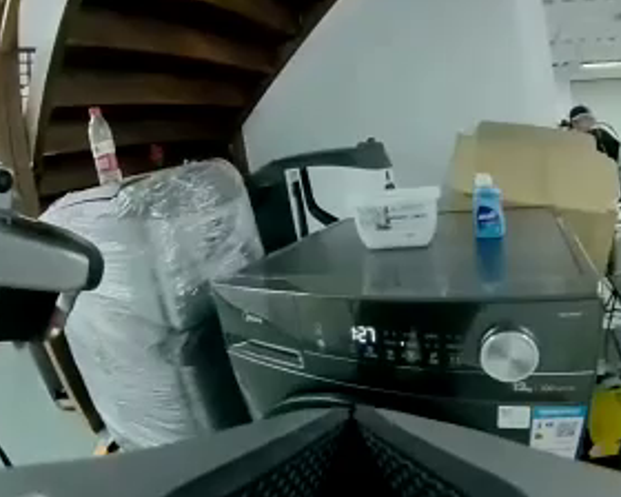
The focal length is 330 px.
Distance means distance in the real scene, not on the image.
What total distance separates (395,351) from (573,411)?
0.231 meters

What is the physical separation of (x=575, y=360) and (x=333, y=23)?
1.950 meters

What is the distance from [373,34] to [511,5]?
2.378ft

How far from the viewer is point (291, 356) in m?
0.508

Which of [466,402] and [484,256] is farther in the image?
[484,256]

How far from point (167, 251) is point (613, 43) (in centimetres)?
649.2

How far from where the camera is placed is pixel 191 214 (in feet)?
2.933

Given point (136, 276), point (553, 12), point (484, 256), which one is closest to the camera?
point (484, 256)

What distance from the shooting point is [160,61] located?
1.389m

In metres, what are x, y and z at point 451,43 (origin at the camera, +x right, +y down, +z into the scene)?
(0.684, -1.047, 1.433)

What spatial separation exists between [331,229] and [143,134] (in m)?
1.392

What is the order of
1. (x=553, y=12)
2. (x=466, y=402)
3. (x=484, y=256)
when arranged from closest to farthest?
(x=466, y=402), (x=484, y=256), (x=553, y=12)

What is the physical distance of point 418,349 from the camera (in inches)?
14.93

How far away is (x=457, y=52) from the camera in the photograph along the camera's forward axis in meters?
1.436

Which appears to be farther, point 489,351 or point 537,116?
point 537,116

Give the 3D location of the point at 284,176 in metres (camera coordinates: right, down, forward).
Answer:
(-0.116, -0.318, 1.465)

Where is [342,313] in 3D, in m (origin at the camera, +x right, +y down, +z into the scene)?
(0.041, 0.086, 0.429)

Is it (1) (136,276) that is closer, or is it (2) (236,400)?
(1) (136,276)

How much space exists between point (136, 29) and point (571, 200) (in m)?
1.692

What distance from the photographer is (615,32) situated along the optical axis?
9.908 ft

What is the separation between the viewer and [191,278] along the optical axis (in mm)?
885

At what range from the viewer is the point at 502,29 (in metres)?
1.302

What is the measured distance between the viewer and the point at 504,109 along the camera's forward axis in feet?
4.706
